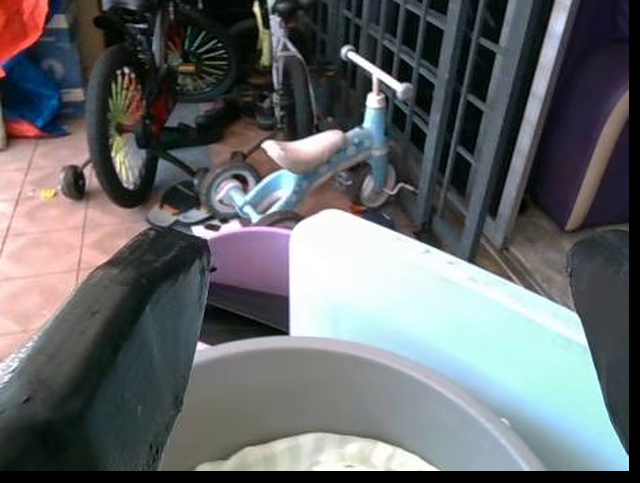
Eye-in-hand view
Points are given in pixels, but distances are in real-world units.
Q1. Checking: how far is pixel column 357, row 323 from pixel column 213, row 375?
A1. 0.13 m.

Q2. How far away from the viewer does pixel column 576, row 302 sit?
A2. 0.10 m.

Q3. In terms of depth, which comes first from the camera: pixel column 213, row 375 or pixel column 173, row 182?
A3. Pixel column 213, row 375.

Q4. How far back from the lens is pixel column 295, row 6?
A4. 1.47 m.

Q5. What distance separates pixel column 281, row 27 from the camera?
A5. 1.60 m.

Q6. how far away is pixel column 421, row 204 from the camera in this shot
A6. 1.37 m.

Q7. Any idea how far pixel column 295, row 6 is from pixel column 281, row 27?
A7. 0.13 m.

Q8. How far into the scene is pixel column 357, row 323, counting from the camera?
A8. 0.48 m.

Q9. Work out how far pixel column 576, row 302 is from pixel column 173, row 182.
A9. 1.54 m.

